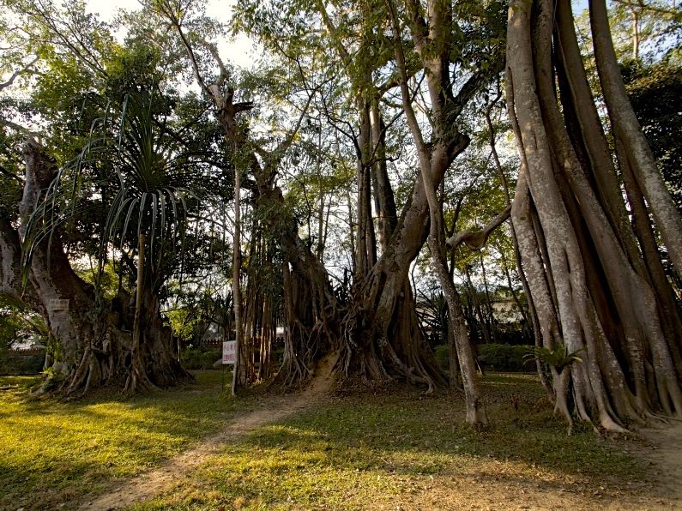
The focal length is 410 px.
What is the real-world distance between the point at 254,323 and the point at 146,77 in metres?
6.05

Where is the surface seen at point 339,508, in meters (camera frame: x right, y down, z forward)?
(-0.01, 1.68, 2.75)

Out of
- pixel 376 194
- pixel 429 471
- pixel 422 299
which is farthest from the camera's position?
pixel 422 299

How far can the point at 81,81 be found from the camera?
8.77 meters

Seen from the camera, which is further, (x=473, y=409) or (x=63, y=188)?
(x=63, y=188)

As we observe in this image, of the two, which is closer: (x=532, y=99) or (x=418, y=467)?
(x=418, y=467)

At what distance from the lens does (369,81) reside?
6545 millimetres

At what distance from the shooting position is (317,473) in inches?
133

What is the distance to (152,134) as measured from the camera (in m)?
7.25

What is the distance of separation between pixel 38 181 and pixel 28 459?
23.8ft

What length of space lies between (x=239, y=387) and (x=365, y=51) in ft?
20.4

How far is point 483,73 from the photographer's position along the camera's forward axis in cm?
703

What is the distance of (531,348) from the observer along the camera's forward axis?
506 cm

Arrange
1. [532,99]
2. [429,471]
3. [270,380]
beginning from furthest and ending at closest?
[270,380], [532,99], [429,471]

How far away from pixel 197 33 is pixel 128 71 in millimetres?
1922

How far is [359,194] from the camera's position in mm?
8801

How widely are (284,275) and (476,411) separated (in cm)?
514

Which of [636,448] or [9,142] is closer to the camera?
[636,448]

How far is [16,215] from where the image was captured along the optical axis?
9.58 m

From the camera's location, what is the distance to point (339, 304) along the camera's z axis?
29.3ft

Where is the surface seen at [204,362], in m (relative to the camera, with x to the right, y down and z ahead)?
(-5.70, 4.46, 17.15)

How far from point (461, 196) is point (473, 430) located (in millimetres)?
6648

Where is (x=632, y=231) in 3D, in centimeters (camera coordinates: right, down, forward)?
(375, -30, 543)
